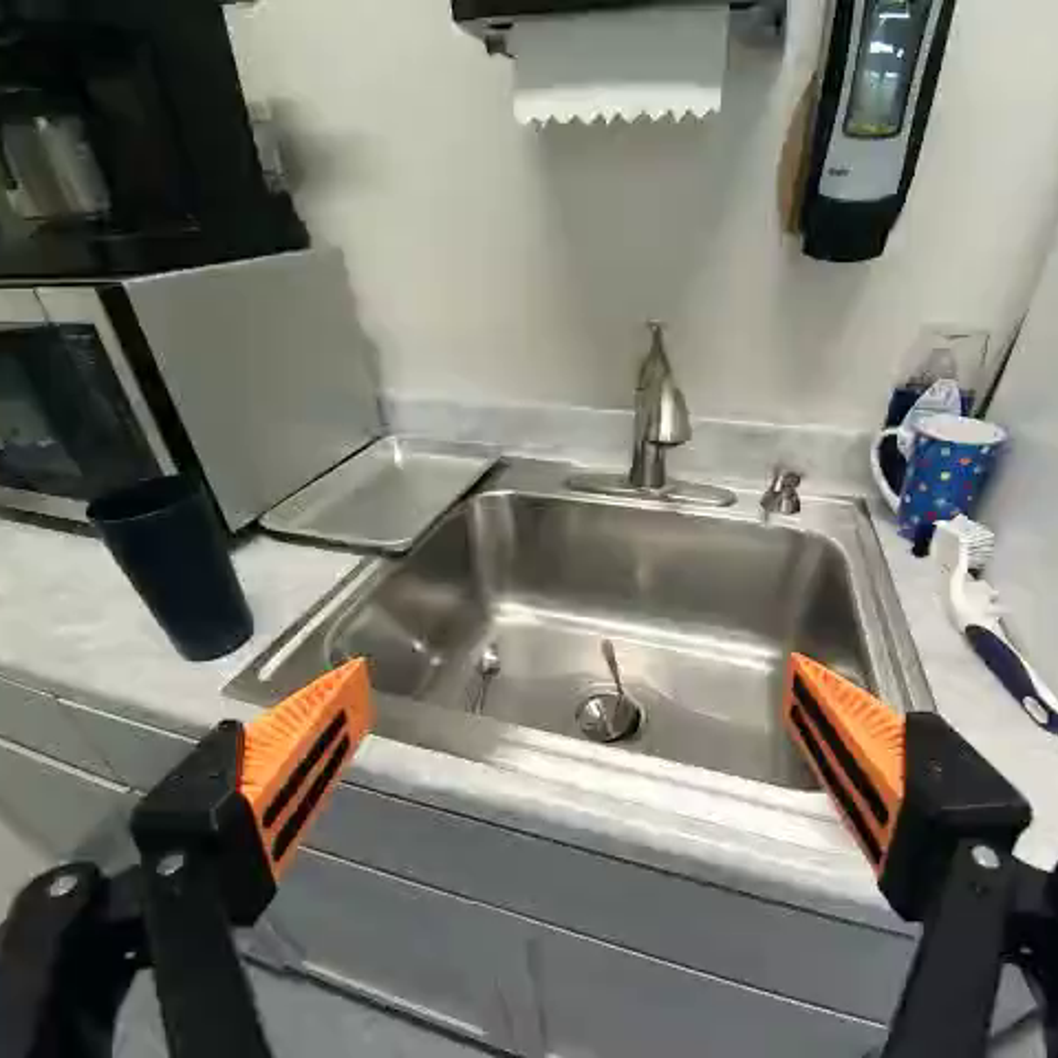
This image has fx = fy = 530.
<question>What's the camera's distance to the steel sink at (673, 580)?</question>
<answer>31.4 inches</answer>
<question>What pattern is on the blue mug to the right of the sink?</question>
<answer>The blue mug has small colorful spots scattered over it.</answer>
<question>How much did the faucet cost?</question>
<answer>I can't tell what the faucet cost from a photo.</answer>
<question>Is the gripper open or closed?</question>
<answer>The gripper is open, with its two jaws spread well apart.</answer>
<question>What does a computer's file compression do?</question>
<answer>It encodes a file's data more compactly so that it takes up less storage space.</answer>
